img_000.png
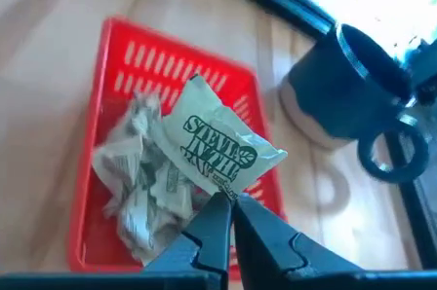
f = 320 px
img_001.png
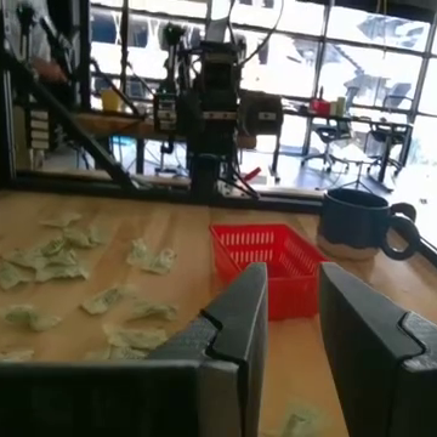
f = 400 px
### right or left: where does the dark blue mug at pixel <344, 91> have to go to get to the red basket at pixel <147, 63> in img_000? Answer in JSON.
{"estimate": "left"}

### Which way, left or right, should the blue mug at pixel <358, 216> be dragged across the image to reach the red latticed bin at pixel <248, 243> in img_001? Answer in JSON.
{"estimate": "left"}

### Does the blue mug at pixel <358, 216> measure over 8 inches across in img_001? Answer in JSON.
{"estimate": false}

